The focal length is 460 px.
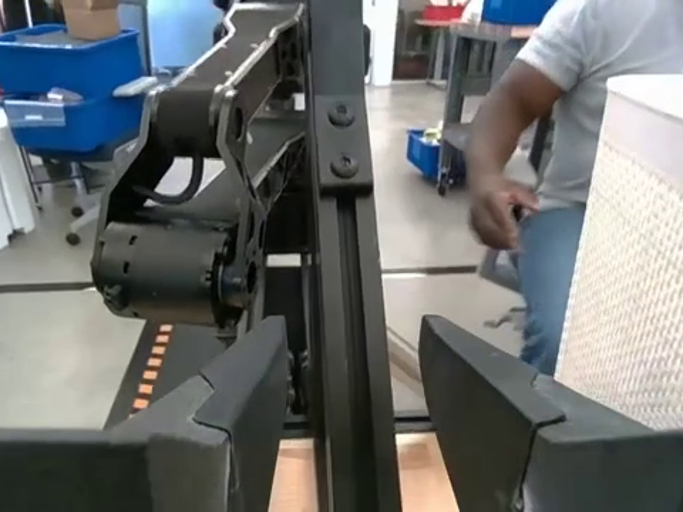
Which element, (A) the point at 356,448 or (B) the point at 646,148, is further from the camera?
(B) the point at 646,148

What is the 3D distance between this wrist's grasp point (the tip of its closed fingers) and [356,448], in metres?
0.045

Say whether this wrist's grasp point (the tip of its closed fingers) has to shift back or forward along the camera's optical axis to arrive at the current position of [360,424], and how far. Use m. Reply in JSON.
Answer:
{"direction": "forward", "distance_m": 0.028}

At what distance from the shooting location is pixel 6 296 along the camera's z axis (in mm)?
1834

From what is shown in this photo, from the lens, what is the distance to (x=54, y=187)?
287.9cm

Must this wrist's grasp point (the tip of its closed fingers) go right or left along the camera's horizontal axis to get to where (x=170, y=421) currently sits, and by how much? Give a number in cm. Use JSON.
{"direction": "left", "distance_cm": 2.4}

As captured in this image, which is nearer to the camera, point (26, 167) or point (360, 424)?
point (360, 424)

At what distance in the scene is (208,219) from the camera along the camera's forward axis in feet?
0.802

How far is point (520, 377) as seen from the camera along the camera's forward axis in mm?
75

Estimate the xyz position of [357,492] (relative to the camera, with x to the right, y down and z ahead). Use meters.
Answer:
(0.004, 0.068, 0.132)

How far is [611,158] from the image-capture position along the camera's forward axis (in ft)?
0.806

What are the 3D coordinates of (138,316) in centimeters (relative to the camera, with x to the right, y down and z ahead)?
(-10.7, 3.2, 23.6)

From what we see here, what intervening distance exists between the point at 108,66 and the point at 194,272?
6.733 feet

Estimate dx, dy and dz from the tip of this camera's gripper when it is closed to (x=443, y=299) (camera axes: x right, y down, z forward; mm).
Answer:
(404, 157, 1799)

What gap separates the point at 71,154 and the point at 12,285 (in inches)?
24.90

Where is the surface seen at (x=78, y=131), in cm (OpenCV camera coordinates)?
(-109.7, -52.0, 184.2)

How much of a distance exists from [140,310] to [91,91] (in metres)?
1.972

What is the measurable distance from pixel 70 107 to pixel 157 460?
84.61 inches

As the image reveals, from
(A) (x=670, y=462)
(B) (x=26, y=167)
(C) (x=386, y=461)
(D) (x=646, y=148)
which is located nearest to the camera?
(A) (x=670, y=462)

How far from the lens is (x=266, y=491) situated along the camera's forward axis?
0.079m

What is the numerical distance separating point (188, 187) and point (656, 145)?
0.226m

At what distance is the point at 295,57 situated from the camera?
367mm

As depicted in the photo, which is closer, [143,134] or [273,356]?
[273,356]

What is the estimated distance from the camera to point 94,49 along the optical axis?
1.783m

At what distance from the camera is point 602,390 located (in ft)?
0.851

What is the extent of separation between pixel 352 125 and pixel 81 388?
1562 millimetres

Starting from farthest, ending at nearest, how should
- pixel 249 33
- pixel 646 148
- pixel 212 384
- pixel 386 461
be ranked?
1. pixel 249 33
2. pixel 646 148
3. pixel 386 461
4. pixel 212 384
